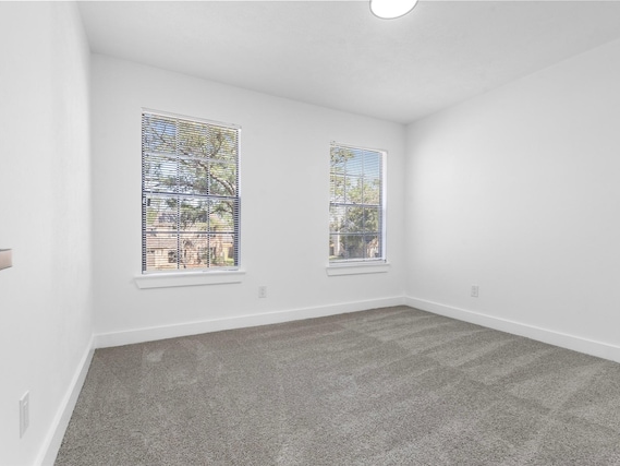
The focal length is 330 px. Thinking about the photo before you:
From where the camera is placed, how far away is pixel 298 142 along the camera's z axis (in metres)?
3.85

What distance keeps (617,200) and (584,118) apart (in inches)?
29.5

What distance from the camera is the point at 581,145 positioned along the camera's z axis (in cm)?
281

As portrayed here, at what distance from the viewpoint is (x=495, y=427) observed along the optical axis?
172 cm

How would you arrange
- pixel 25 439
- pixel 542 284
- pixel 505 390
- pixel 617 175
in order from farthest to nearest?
1. pixel 542 284
2. pixel 617 175
3. pixel 505 390
4. pixel 25 439

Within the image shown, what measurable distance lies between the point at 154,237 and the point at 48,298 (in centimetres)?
176

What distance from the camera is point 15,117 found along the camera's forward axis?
115 cm

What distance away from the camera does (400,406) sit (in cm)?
193

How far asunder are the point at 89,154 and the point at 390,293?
373 cm

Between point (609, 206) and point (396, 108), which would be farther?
point (396, 108)

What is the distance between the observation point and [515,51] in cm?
277

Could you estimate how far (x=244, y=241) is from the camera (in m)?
3.55

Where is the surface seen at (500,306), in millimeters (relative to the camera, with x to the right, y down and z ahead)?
(2011, 769, 3449)

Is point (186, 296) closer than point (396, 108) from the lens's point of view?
Yes

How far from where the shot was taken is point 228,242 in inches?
139

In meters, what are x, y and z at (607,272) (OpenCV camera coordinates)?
(2.43, 0.32, 2.66)

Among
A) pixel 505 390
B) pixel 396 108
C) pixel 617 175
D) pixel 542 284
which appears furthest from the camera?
pixel 396 108

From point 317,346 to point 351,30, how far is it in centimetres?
260

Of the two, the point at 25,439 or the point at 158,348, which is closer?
the point at 25,439

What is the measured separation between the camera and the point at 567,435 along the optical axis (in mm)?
1646

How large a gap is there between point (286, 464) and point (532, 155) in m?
3.33

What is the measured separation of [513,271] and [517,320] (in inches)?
19.4

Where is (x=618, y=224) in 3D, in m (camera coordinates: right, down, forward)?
(2.46, -0.07, 2.59)
